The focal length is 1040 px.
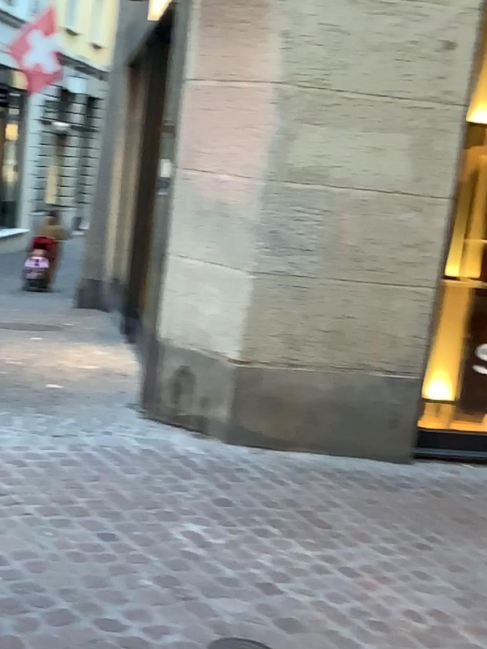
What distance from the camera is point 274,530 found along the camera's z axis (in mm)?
3995

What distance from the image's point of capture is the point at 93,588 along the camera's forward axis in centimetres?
313

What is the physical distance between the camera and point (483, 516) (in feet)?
15.2

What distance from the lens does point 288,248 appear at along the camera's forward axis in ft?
16.5

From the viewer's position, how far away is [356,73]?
4.83m

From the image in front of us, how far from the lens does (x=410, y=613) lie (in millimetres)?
3403

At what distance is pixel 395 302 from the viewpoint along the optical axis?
4.98 meters

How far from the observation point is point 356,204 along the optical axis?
492 centimetres
